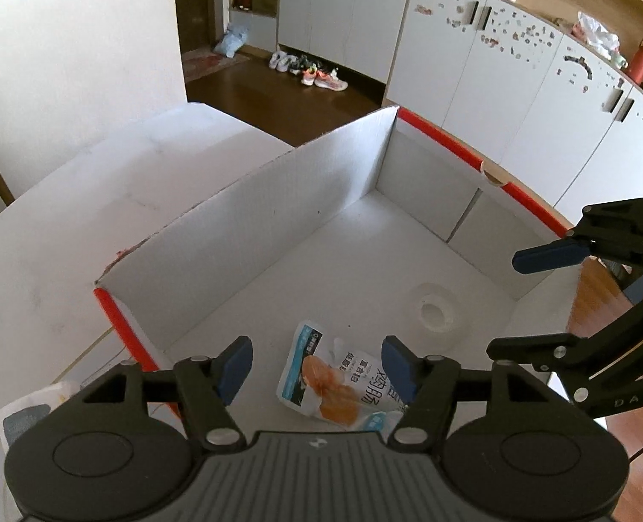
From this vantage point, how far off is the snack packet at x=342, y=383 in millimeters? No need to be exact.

210 mm

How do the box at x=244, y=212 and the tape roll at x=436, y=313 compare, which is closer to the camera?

The box

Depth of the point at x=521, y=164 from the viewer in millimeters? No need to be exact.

1440 mm

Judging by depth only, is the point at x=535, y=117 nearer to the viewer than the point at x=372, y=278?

No

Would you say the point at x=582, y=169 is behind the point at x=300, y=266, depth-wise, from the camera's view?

Yes

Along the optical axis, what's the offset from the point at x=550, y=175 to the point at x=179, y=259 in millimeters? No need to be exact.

-1167 mm

